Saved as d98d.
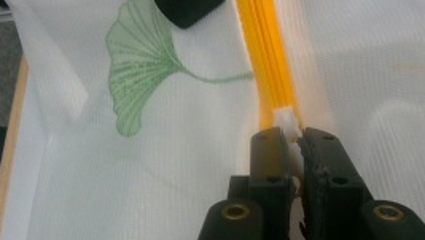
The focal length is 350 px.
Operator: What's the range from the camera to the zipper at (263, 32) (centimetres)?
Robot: Roughly 14.3 centimeters
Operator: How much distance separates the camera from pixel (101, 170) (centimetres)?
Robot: Roughly 13.3 centimeters
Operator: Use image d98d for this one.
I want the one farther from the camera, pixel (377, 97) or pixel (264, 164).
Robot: Pixel (377, 97)
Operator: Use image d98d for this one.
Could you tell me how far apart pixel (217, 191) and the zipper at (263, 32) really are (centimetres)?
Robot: Roughly 6.8 centimeters
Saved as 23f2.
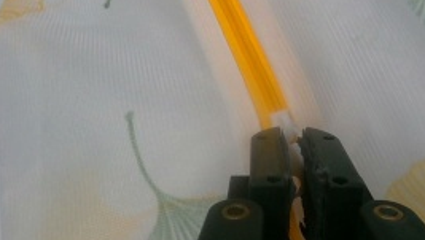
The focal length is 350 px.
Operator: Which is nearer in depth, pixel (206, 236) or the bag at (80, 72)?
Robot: Pixel (206, 236)
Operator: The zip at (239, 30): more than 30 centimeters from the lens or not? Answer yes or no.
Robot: No
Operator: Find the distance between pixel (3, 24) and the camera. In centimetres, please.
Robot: Roughly 18.2 centimeters
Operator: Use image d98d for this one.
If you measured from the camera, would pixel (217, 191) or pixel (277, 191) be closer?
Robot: Pixel (277, 191)
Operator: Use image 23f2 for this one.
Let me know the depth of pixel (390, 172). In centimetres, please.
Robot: Roughly 10.0 centimeters
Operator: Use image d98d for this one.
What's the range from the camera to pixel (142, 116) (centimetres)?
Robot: Roughly 15.1 centimeters
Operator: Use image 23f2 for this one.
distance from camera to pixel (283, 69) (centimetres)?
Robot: Roughly 13.0 centimeters
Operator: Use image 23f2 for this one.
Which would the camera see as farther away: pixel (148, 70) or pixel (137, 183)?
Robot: Pixel (148, 70)
